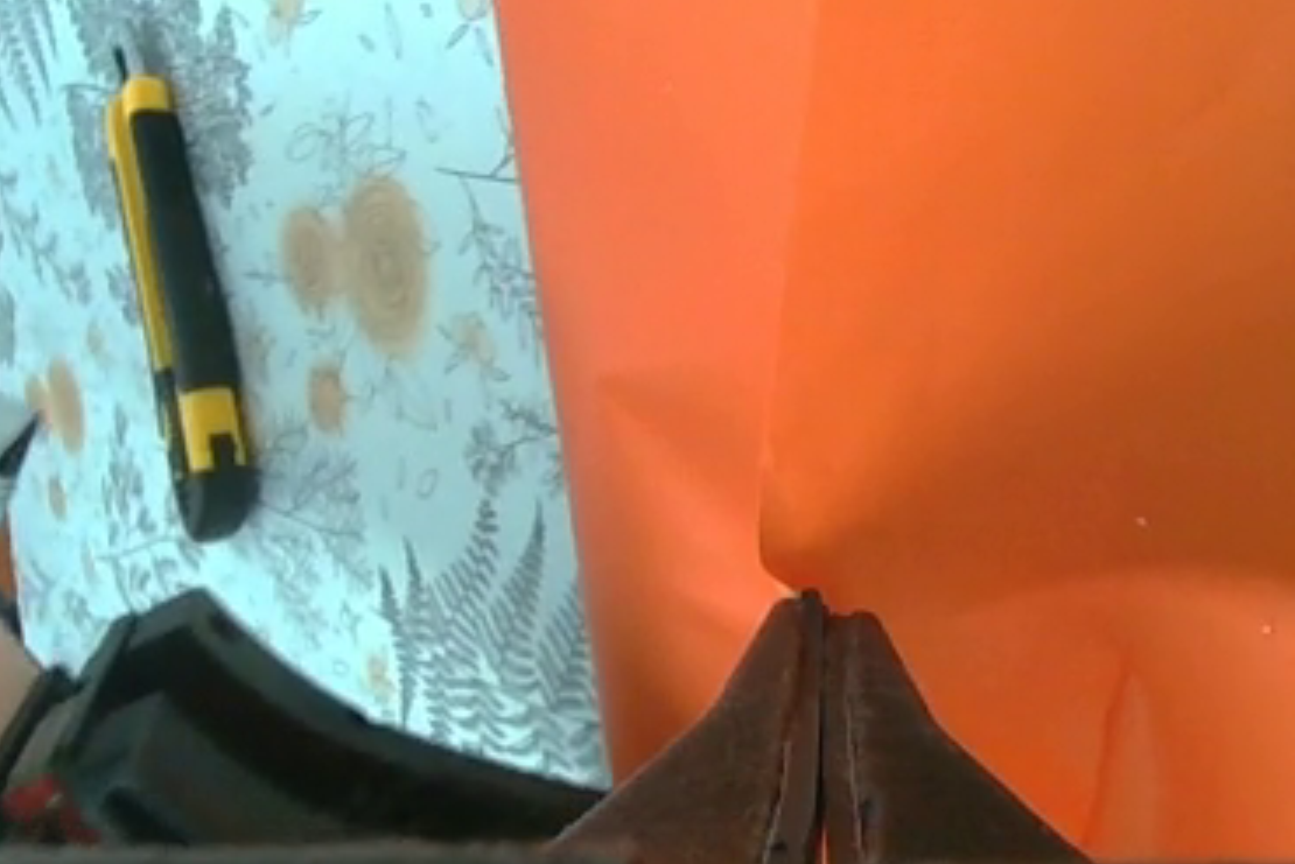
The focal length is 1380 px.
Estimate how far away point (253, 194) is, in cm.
39.5
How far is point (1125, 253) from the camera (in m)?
0.174
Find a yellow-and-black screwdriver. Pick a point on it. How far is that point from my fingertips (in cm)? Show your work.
Where the fingertips would meet: at (827, 637), depth ≈ 14.9 cm
Yellow-and-black screwdriver: at (180, 288), depth ≈ 41.5 cm
Ahead = object depth − fingertip depth = 41.5 − 14.9 = 26.6 cm
Right of the fingertips ≈ -19.9 cm
Down from the fingertips ≈ -7.1 cm
Total distance = √(ahead² + right² + down²) = √(26.6² + (-19.9)² + (-7.1)²) = 34.0 cm
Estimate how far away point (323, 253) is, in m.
0.371
